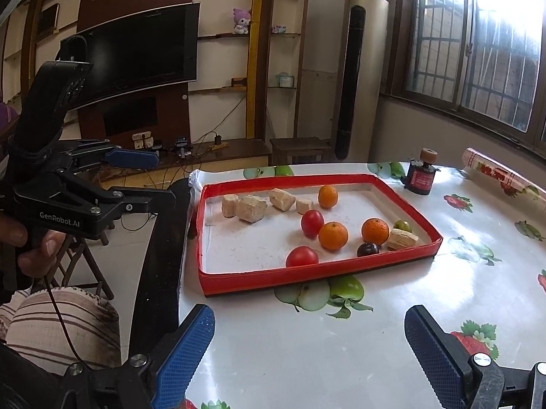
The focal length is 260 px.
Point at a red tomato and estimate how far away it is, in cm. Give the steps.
Location: (302, 254)
Edge pixels: (287, 257), (316, 254)
Apparent size = √((316 - 287)² + (257 - 254)²) = 29 px
Physical size ≈ 3.0 cm
Distance = focal length × physical size / apparent size = 260 × 3.0 / 29 = 26.9 cm
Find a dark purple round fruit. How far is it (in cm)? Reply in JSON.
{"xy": [369, 248], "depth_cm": 28.7}
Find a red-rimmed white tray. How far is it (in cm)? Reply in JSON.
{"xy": [240, 256], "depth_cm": 28.5}
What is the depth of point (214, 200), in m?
0.378
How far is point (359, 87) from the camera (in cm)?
172.5
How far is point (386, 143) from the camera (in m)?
2.083
